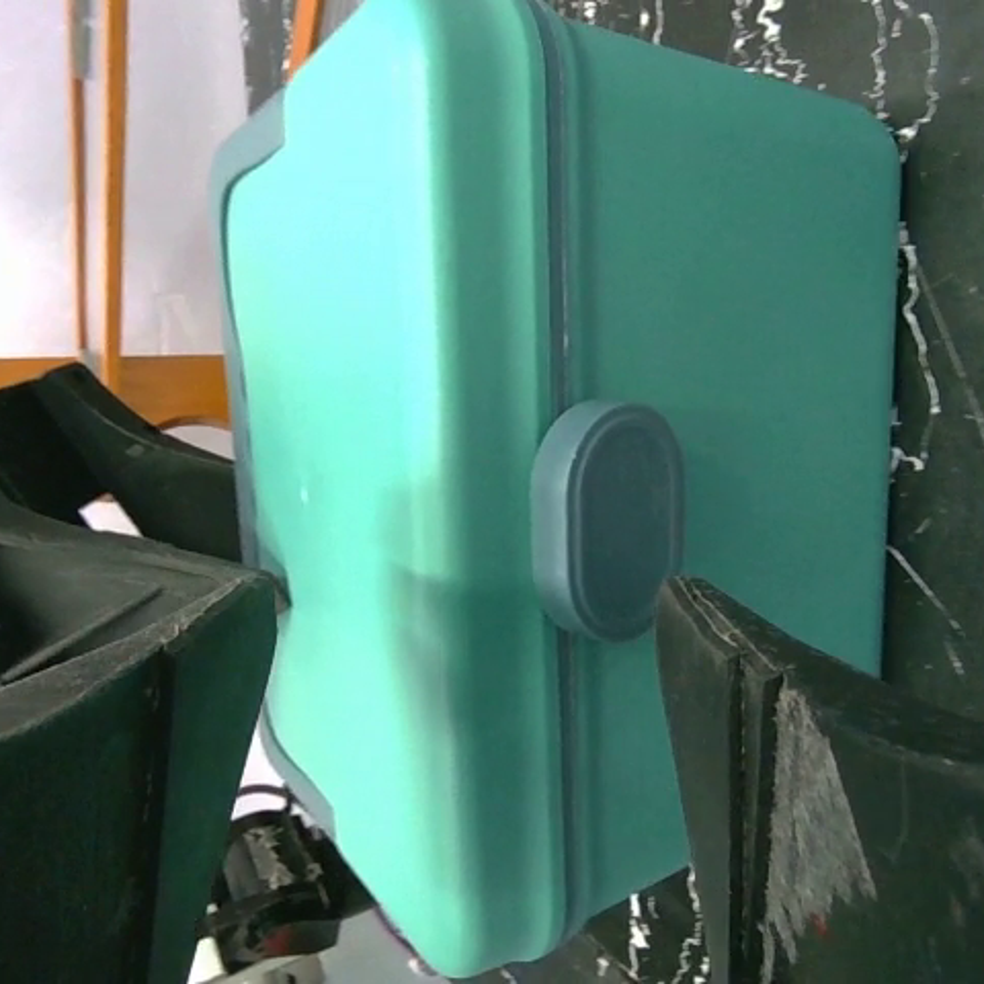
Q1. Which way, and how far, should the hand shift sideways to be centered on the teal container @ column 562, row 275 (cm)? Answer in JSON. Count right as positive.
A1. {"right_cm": 2.0}

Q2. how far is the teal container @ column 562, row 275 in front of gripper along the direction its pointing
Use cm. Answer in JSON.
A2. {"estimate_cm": 5.1}

